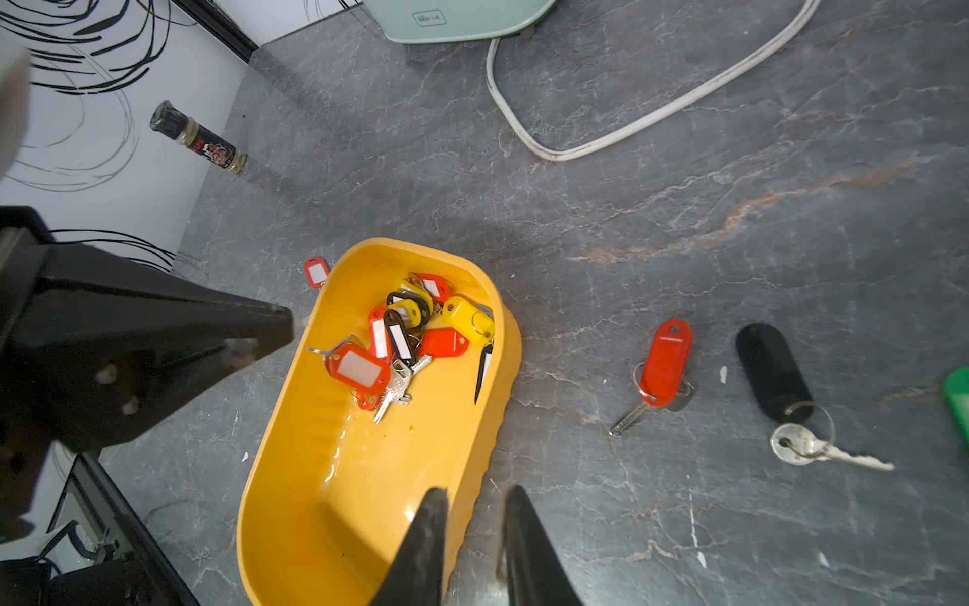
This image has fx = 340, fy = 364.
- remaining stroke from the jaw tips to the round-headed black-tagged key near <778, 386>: 7 centimetres.
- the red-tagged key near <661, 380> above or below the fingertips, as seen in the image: Above.
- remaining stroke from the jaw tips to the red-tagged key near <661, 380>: 9 centimetres.
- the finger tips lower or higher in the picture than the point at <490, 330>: Lower.
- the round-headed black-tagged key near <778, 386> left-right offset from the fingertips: Right 15 centimetres.
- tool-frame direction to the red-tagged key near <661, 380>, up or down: Down.
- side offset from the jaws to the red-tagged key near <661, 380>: Right 10 centimetres.
